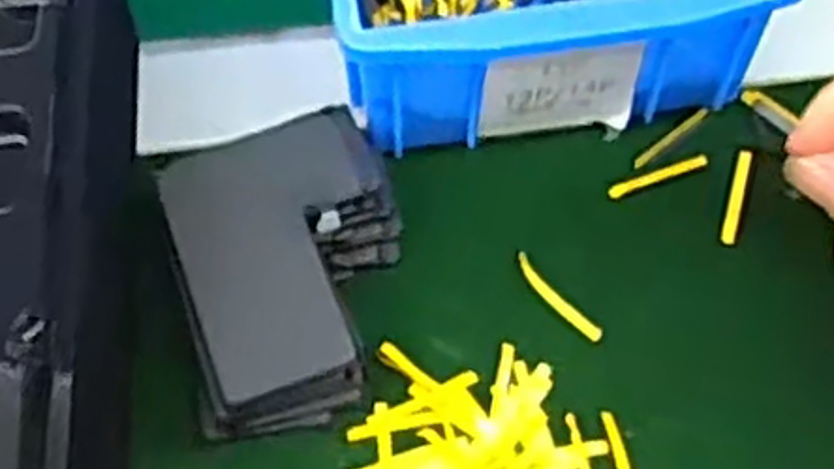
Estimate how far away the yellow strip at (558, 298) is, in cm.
32.5
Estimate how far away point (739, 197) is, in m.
0.345
